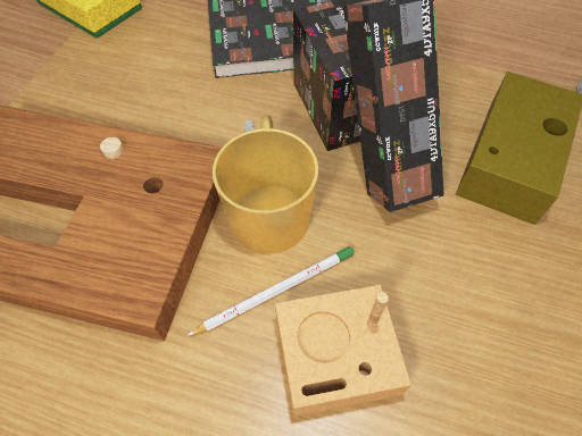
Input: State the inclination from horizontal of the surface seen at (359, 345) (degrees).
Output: 0
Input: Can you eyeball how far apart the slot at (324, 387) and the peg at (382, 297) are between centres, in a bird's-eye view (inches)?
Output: 2
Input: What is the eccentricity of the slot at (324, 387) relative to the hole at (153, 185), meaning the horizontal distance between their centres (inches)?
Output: 8
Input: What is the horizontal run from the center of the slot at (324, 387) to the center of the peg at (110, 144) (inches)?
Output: 10
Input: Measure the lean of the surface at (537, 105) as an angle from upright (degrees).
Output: 90
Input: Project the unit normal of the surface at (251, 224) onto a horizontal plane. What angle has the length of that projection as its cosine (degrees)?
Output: 4
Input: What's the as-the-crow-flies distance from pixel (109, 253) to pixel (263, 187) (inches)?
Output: 5
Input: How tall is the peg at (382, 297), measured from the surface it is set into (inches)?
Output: 2
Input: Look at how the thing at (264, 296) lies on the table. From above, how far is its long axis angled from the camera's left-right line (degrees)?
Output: 29
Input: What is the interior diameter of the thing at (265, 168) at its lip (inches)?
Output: 3
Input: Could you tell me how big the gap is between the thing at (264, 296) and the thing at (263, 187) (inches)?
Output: 1
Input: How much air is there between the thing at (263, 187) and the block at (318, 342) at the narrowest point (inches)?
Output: 2
